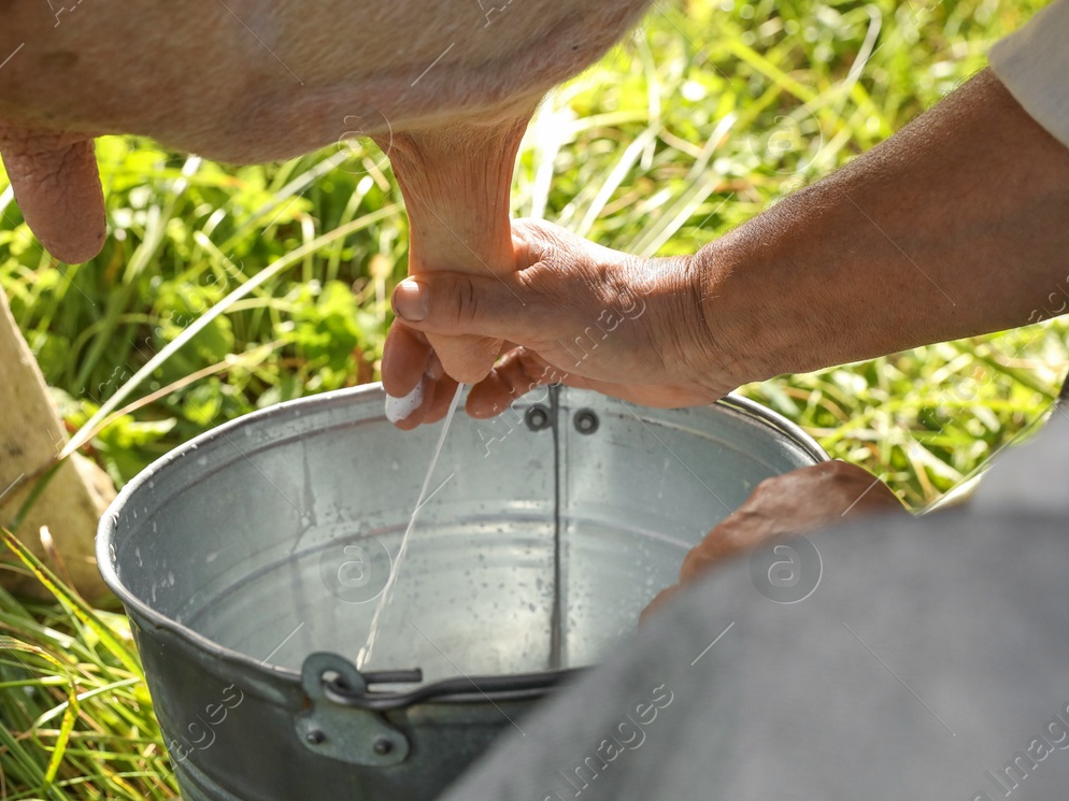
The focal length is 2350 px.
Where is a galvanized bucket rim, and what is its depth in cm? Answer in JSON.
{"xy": [266, 413], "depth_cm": 106.2}
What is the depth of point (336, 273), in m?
1.489
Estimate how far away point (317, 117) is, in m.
0.804
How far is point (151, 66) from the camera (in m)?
0.766
